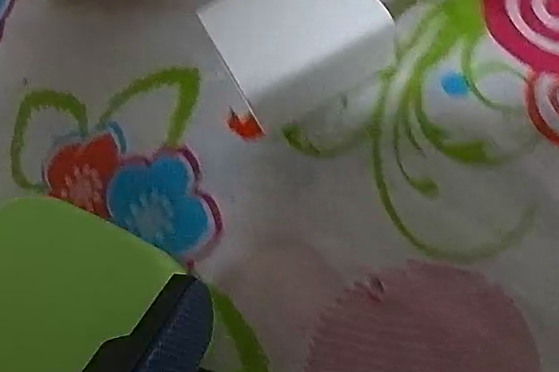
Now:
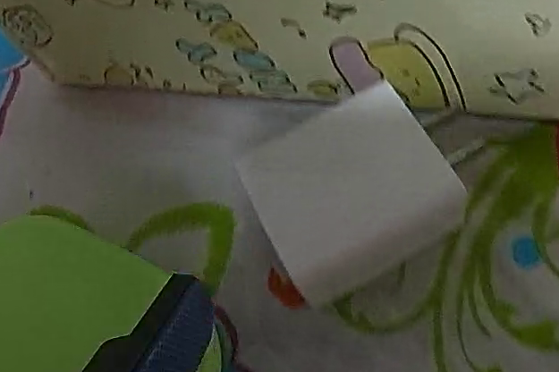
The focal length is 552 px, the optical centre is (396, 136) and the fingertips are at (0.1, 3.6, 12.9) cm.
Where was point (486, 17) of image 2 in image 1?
out of view
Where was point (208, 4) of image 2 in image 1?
out of view
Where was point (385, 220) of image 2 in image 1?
[322, 40]
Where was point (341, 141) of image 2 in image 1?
out of view
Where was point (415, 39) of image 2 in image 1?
out of view
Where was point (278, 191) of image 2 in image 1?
[235, 27]
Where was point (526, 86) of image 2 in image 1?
out of view
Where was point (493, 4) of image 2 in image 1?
out of view
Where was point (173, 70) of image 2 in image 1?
out of view
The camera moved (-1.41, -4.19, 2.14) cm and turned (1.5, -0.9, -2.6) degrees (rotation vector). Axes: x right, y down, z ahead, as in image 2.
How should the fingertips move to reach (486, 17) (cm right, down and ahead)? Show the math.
Same point in image 1: out of view, so can't triangulate
Depth ≈ 11.8 cm
Right of the camera = (x - centre x) × depth / focal length = (486 - 396) × 11.8 / 552 = 1.9 cm
Down from the camera = (y - centre y) × depth / focal length = (17 - 136) × 11.8 / 552 = -2.5 cm
Offset = (right, down, depth) - fingertips = (1.9, -2.5, 11.8) - (0.1, 3.6, 12.9) = (1.8, -6.1, -1.1) cm
Would the fingertips close on that exact spot? no
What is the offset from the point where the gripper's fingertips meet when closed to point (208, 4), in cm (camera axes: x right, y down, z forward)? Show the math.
Same point in image 1: out of view, so can't triangulate
Depth ≈ 12.3 cm
Right of the camera ≈ -4.5 cm
Down from the camera ≈ -3.2 cm
Offset = (right, down, depth) - fingertips = (-4.5, -3.2, 12.3) - (0.1, 3.6, 12.9) = (-4.6, -6.8, -0.6) cm
Would the fingertips close on that exact spot? no
